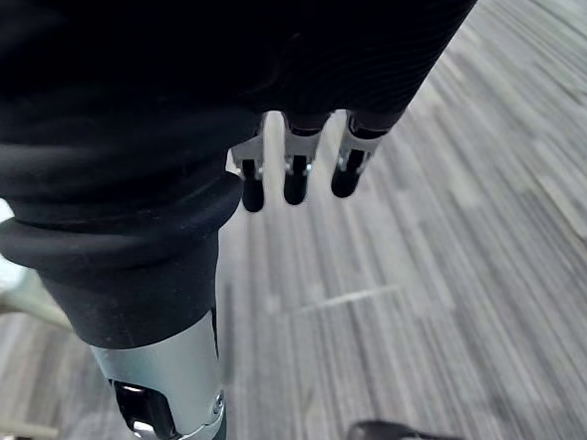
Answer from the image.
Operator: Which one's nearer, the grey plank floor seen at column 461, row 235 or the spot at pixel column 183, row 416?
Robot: the spot at pixel column 183, row 416
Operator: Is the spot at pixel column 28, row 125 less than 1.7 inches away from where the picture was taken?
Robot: no
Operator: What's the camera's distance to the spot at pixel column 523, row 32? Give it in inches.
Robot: approximately 38.9 inches
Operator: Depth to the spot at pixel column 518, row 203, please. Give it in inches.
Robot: approximately 28.0 inches
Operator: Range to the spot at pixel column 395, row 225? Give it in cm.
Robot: approximately 77.3 centimetres
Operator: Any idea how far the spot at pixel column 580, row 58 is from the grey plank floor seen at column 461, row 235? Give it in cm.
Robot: approximately 70.2 centimetres
